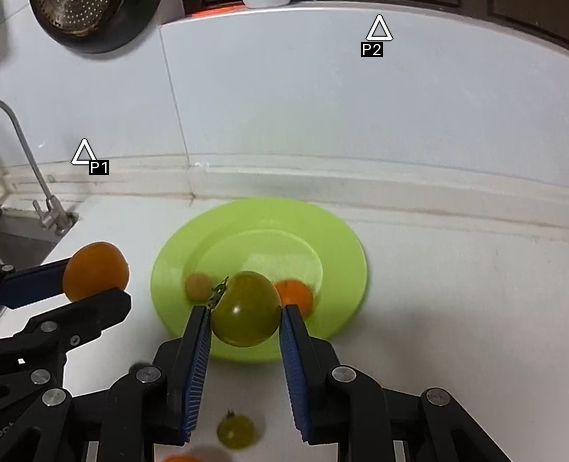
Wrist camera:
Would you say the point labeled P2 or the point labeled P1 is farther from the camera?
point labeled P1

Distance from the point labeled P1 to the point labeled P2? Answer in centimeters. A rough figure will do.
47

